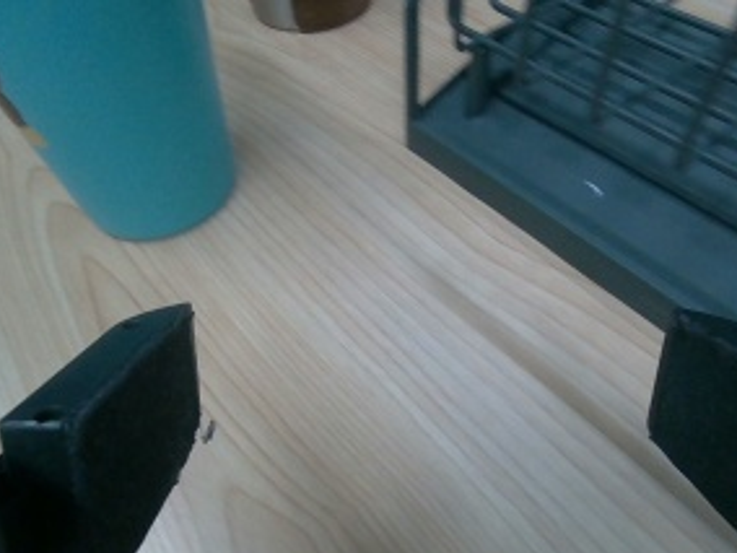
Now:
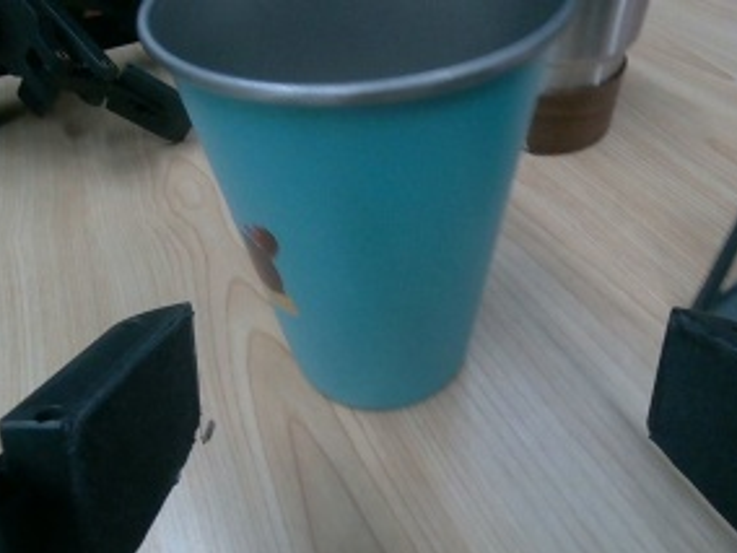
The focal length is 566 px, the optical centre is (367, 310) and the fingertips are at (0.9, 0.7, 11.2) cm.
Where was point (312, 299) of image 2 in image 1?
[59, 126]
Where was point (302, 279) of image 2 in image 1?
[39, 104]
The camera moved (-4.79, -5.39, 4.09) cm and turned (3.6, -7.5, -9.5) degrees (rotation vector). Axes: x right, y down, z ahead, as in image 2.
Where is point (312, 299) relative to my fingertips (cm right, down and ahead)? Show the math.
Match in image 1: (59, 126)
Lens distortion: small
Corrected for the turn = (59, 126) rotated by (-3.6, 7.5, 9.5) degrees = (182, 135)
Shift in y = 135 - 299 = -164 px
Pixels from centre = 135 - 310 = -175 px
Depth = (focal length * move down - pixels from centre * move ahead) / shift = (566 * (-5.39) - (-175) * 4.09) / (-164) = (-3050.74 - (-715.75)) / (-164) = -2334.99 / (-164) = 14.2 cm
Right of the camera = (x - centre x) * depth / focal length = (312 - 367) * 14.2 / 566 = -1.4 cm
Down from the camera = (y - centre y) * depth / focal length = (299 - 310) * 14.2 / 566 = -0.3 cm
From the fingertips = (right, down, depth) - fingertips = (-1.4, -0.3, 14.2) - (0.9, 0.7, 11.2) = (-2.3, -1.0, 3.0) cm
Between the fingers? no
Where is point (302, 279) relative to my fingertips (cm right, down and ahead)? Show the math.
Match in image 1: (39, 104)
Lens distortion: small
Corrected for the turn = (39, 104) rotated by (-3.6, 7.5, 9.5) degrees = (169, 113)
Shift in y = 113 - 279 = -166 px
Pixels from centre = 113 - 310 = -197 px
Depth = (focal length * move down - pixels from centre * move ahead) / shift = (566 * (-5.39) - (-197) * 4.09) / (-166) = (-3050.74 - (-805.73)) / (-166) = -2245.01 / (-166) = 13.5 cm
Right of the camera = (x - centre x) * depth / focal length = (302 - 367) * 13.5 / 566 = -1.6 cm
Down from the camera = (y - centre y) * depth / focal length = (279 - 310) * 13.5 / 566 = -0.7 cm
From the fingertips = (right, down, depth) - fingertips = (-1.6, -0.7, 13.5) - (0.9, 0.7, 11.2) = (-2.5, -1.4, 2.3) cm
Between the fingers? no
